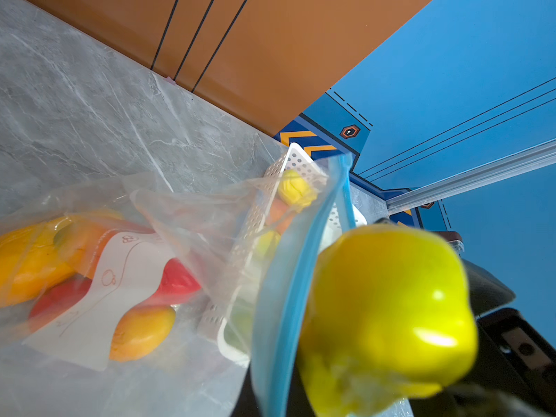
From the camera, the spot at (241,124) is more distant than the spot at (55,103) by 0.205 m.
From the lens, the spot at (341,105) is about 0.491 m away.
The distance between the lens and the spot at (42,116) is 0.263 m.
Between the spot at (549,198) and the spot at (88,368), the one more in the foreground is the spot at (88,368).
